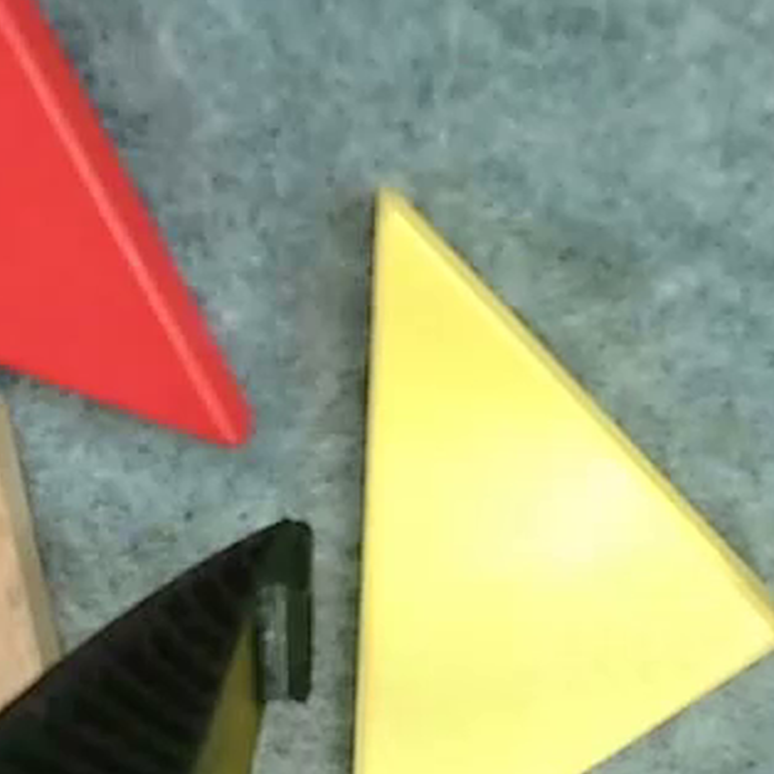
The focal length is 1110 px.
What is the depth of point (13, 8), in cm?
10.1
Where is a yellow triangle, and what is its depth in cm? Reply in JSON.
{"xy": [555, 605], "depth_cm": 12.4}
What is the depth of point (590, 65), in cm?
11.0
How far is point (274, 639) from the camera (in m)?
0.108
